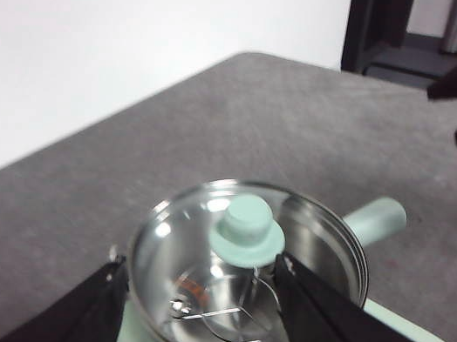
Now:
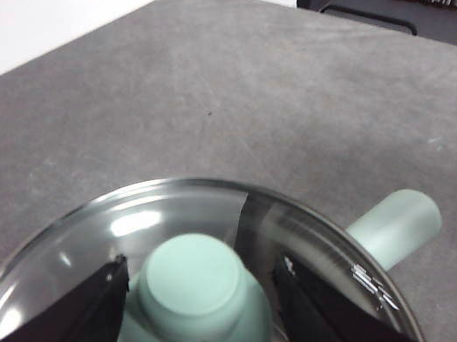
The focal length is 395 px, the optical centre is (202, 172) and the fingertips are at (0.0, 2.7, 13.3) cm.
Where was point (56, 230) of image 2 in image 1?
[181, 198]
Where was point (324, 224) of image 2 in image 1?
[323, 208]
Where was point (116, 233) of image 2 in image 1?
[209, 208]
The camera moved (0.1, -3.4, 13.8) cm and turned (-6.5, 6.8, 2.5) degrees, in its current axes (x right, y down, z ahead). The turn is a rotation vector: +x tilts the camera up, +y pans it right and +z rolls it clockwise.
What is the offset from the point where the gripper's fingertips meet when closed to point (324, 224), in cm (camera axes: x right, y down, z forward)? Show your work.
Match in image 1: (323, 208)
Lens distortion: small
Without the rotation = (323, 208) rotated by (6.5, -6.8, -2.5) degrees = (273, 159)
Shift in y = 159 - 224 = -65 px
Pixels from centre = 159 - 172 = -13 px
Depth = (focal length · move down - pixels from centre · move ahead) / shift = (395 · (-3.4) - (-13) · 13.8) / (-65) = (-1343 - (-179.4)) / (-65) = -1163.6 / (-65) = 17.9 cm
Right of the camera = (x - centre x) · depth / focal length = (324 - 202) · 17.9 / 395 = 5.5 cm
Down from the camera = (y - centre y) · depth / focal length = (224 - 172) · 17.9 / 395 = 2.4 cm
Offset = (right, down, depth) - fingertips = (5.5, 2.4, 17.9) - (0.0, 2.7, 13.3) = (5.5, -0.3, 4.6) cm
Is that point where the fingertips would close? no
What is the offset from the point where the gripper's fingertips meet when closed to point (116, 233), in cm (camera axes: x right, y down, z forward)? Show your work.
Match in image 1: (209, 208)
Lens distortion: small
Without the rotation = (209, 208) rotated by (6.5, -6.8, -2.5) degrees = (163, 164)
Shift in y = 164 - 233 = -69 px
Pixels from centre = 164 - 172 = -8 px
Depth = (focal length · move down - pixels from centre · move ahead) / shift = (395 · (-3.4) - (-8) · 13.8) / (-69) = (-1343 - (-110.4)) / (-69) = -1232.6 / (-69) = 17.9 cm
Right of the camera = (x - centre x) · depth / focal length = (116 - 202) · 17.9 / 395 = -3.9 cm
Down from the camera = (y - centre y) · depth / focal length = (233 - 172) · 17.9 / 395 = 2.8 cm
Offset = (right, down, depth) - fingertips = (-3.9, 2.8, 17.9) - (0.0, 2.7, 13.3) = (-3.9, 0.1, 4.6) cm
Is that point where the fingertips would close? no
